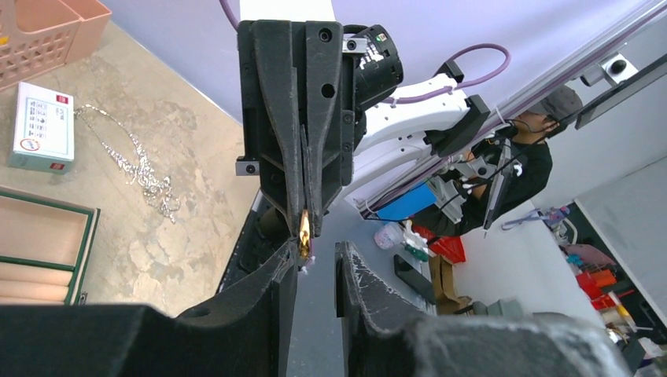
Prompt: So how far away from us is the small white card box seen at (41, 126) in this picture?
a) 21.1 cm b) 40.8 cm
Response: b)

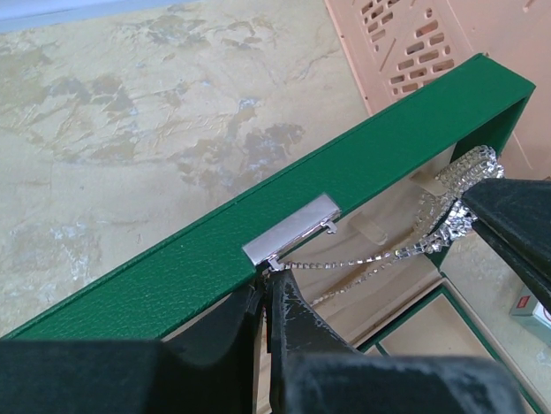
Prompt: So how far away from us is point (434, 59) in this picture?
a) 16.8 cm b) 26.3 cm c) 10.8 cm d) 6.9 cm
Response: b)

